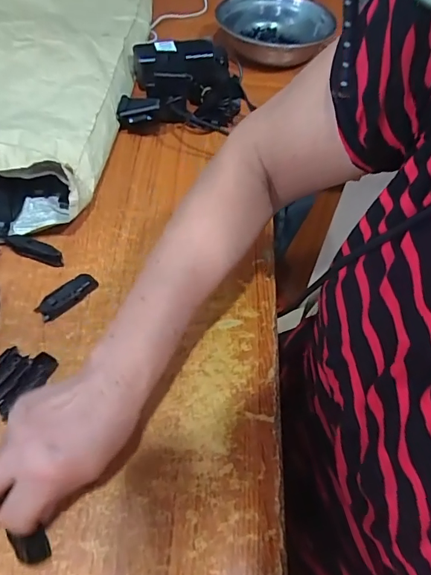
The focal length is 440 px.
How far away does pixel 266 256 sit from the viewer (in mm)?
519

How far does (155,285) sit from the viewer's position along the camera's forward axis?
0.349 metres

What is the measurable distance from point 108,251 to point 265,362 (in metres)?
0.220

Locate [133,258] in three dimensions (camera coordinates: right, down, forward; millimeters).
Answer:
(-94, -33, 509)

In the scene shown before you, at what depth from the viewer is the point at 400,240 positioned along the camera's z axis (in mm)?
268

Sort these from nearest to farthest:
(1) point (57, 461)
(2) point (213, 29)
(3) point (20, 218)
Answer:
(1) point (57, 461), (3) point (20, 218), (2) point (213, 29)

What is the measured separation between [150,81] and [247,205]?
1.174 ft

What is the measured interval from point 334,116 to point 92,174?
0.343 metres

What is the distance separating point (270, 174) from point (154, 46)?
17.27 inches

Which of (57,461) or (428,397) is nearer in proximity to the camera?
(428,397)

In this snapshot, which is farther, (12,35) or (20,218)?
(12,35)

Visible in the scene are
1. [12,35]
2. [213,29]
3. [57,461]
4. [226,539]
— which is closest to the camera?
[57,461]

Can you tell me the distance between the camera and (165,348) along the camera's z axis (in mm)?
345

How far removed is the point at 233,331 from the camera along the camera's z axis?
0.458 metres

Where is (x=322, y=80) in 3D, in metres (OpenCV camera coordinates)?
(0.071, -0.137, 0.296)

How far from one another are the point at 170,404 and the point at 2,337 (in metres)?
0.181

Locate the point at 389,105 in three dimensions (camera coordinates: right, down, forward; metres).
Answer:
(0.102, -0.107, 0.262)

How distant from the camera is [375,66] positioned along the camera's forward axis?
256 millimetres

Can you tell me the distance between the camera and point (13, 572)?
32.8 cm

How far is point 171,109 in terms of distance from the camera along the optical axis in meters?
0.607

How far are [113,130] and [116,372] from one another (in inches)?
15.43

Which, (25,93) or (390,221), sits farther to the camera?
(25,93)

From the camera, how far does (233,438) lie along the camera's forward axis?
1.300 feet
